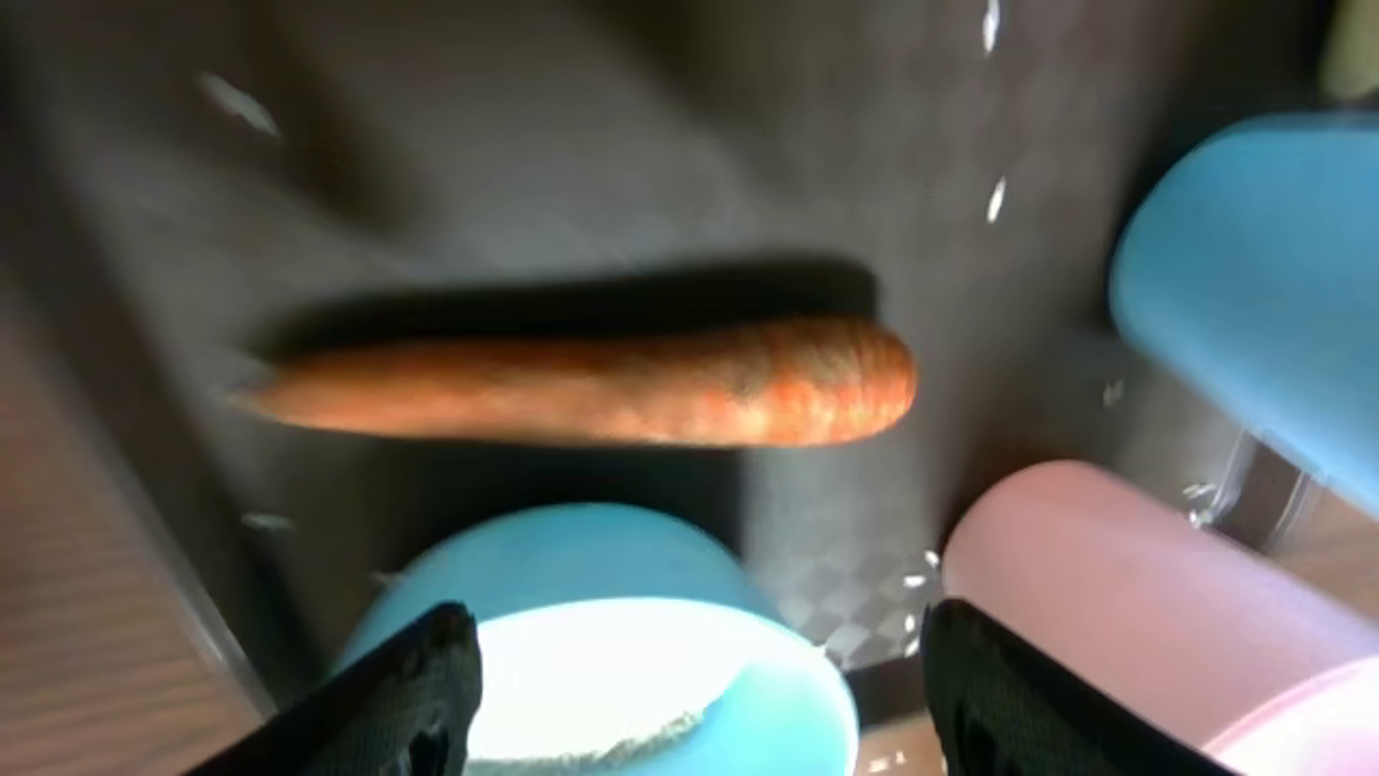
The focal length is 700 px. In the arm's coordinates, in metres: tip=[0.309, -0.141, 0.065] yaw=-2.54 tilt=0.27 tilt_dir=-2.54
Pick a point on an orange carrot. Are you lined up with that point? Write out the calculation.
Orange carrot: at (802, 380)
Spot straight below the gripper: (608, 407)
Gap right in the picture ~ 0.033 m
Gap up in the picture ~ 0.016 m
Picture right, in the arm's axes = (cos(yaw), sin(yaw)) = (cos(-2.54), sin(-2.54)) = (-0.824, -0.566)
Picture up, in the arm's axes = (-sin(yaw), cos(yaw)) = (0.566, -0.824)
Move = gap right * picture right + gap up * picture up = 0.033 * (-0.824, -0.566) + 0.016 * (0.566, -0.824) = (-0.018, -0.032) m
Target = tip + move = (0.309, -0.141) + (-0.018, -0.032) = (0.291, -0.173) m
Length of the move = sqrt((-0.018)**2 + (-0.032)**2) = 0.037 m
Lined up (within 0.02 m)? 0.037 >= 0.02, so no
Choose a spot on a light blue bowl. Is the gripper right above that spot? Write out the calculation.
Light blue bowl: at (556, 559)
Spot straight below the gripper: (608, 407)
Gap right in the picture ~ -0.016 m
Gap up in the picture ~ -0.012 m
Picture right, in the arm's axes = (cos(yaw), sin(yaw)) = (cos(-2.54), sin(-2.54)) = (-0.824, -0.566)
Picture up, in the arm's axes = (-sin(yaw), cos(yaw)) = (0.566, -0.824)
Move = gap right * picture right + gap up * picture up = -0.016 * (-0.824, -0.566) + (-0.012) * (0.566, -0.824) = (0.006, 0.019) m
Target = tip + move = (0.309, -0.141) + (0.006, 0.019) = (0.315, -0.122) m
Length of the move = sqrt(0.006**2 + 0.019**2) = 0.01992 m
Lined up (within 0.02 m)? 0.01992 < 0.02, so yes
